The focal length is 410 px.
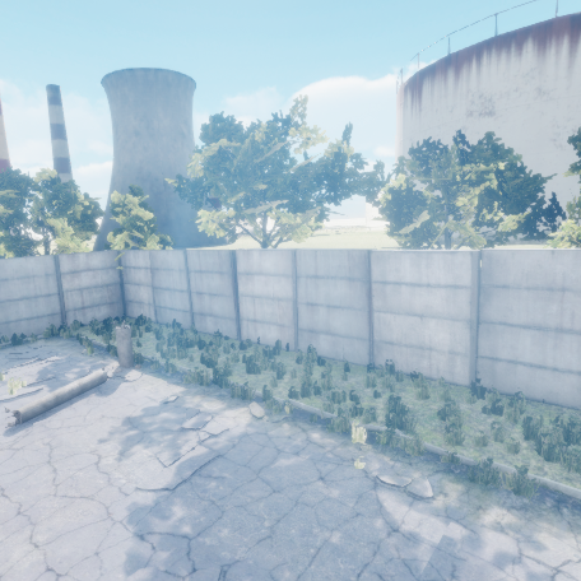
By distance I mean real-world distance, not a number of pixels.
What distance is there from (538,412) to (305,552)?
23.2 ft

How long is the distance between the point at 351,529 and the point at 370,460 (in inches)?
74.3

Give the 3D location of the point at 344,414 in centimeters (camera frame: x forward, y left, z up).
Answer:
(1003, -127, -302)

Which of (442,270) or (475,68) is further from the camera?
(475,68)

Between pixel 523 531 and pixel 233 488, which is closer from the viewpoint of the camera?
pixel 523 531

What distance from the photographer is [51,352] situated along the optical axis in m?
15.4

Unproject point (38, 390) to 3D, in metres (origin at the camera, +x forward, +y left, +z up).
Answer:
(11.58, 7.60, -3.02)

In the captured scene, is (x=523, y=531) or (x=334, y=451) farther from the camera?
(x=334, y=451)

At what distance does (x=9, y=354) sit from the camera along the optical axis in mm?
15328

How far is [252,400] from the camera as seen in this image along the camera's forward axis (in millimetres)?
10859

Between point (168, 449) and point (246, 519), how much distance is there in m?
2.79

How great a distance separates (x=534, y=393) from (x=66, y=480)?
35.4 ft

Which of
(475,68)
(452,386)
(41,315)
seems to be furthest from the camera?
(475,68)

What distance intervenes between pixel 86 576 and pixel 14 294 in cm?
1573

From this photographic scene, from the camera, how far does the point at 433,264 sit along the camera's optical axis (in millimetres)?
11406

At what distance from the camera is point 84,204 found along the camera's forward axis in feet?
71.9

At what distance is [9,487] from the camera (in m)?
7.14

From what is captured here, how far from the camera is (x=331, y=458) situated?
8179mm

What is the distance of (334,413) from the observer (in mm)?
10097

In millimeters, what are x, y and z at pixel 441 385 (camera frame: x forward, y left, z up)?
(11769, -4127, -2646)

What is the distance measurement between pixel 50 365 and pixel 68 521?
9323 millimetres

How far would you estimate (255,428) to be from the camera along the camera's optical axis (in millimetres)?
9347

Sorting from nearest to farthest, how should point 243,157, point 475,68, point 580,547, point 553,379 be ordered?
point 580,547 < point 553,379 < point 243,157 < point 475,68
